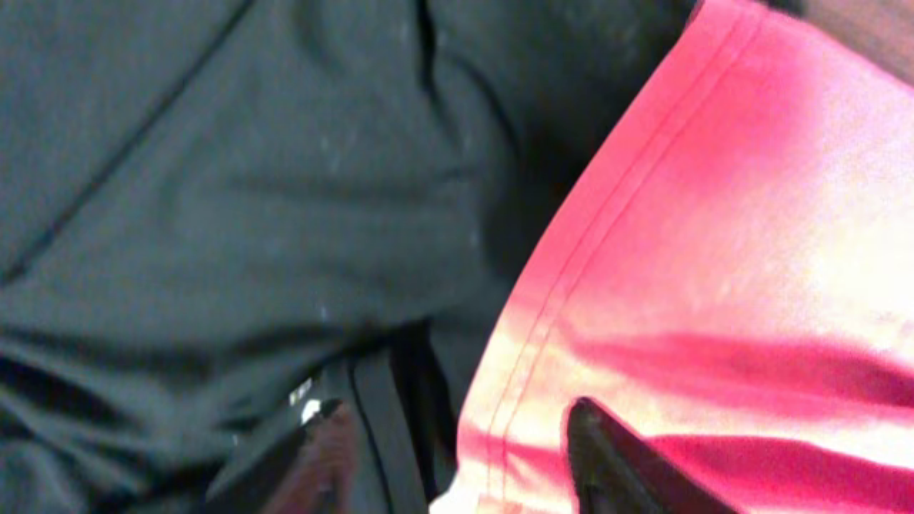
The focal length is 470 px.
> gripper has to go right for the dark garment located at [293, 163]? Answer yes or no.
No.
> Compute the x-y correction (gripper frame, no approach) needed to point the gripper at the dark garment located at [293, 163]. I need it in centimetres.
Go 6.7 cm to the left and 2.4 cm up.
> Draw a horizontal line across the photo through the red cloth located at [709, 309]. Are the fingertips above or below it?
The fingertips appear below the red cloth located at [709, 309] in the photo.
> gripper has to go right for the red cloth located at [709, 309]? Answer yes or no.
Yes.
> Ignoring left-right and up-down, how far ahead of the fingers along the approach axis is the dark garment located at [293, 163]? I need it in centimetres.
About 11.5 cm along the axis.
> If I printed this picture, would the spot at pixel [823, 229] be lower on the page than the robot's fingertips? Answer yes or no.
No.
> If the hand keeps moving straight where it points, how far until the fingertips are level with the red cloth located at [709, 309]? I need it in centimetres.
Close to 6.3 cm.
